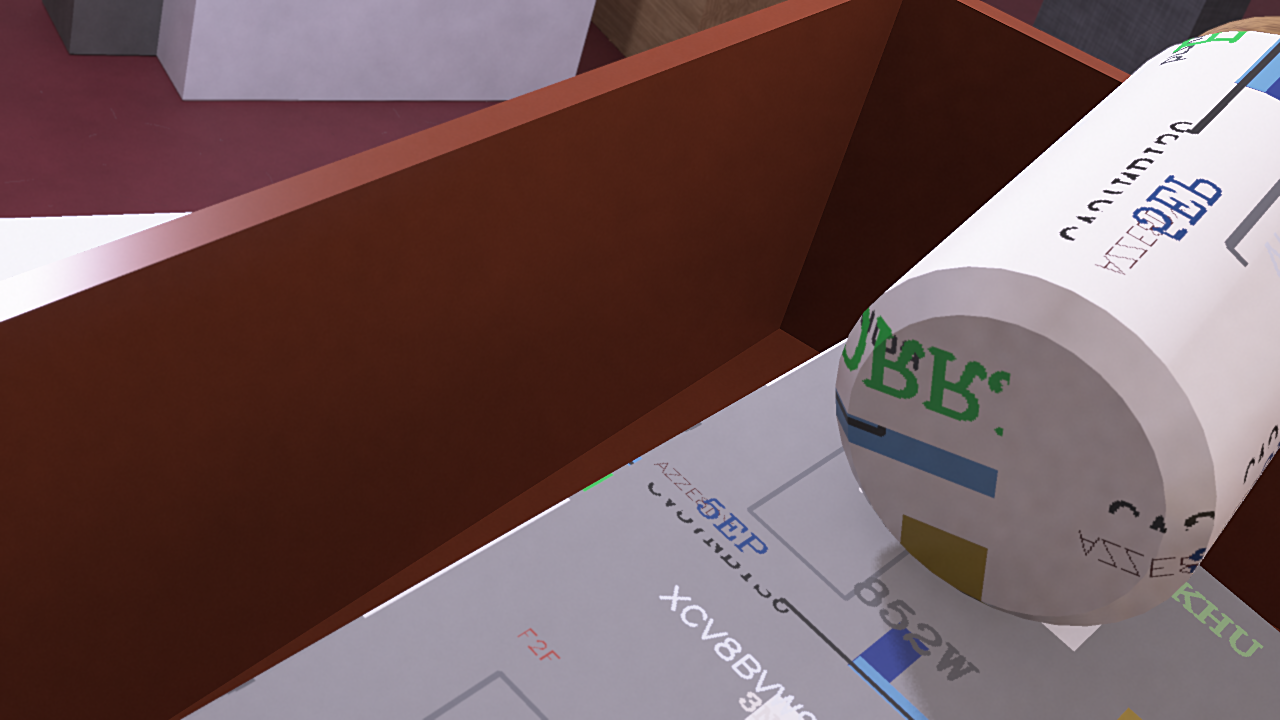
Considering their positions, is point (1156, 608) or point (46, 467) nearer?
point (46, 467)

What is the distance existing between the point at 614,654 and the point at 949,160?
0.801ft

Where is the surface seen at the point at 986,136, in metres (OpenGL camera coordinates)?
(0.094, 0.061, -0.480)

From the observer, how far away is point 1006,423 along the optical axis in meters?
0.29

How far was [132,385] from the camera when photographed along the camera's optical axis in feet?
0.93

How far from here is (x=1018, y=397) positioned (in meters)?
0.29

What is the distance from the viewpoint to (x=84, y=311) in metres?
0.27

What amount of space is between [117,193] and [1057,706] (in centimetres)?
173.8

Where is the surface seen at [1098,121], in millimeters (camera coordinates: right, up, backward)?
(89, 46, -342)

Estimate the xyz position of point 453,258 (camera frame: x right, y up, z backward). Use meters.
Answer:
(-0.037, 0.020, -0.349)

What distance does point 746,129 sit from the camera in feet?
1.44

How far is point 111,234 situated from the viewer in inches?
19.30

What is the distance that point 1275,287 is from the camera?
0.30 m

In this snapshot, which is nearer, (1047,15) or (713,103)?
(713,103)

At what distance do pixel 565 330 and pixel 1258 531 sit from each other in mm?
201

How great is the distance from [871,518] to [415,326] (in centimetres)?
9.7

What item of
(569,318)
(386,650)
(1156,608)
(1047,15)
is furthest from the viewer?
(1047,15)

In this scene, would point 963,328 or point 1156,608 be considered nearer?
point 963,328

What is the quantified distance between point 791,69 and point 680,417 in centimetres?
10.3

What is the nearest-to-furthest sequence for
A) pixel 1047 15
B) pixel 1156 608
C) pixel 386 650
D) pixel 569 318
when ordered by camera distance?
pixel 386 650
pixel 1156 608
pixel 569 318
pixel 1047 15

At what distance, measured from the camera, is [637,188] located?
1.322 feet

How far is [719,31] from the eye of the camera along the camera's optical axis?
1.343ft

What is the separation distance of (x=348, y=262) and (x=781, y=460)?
89mm
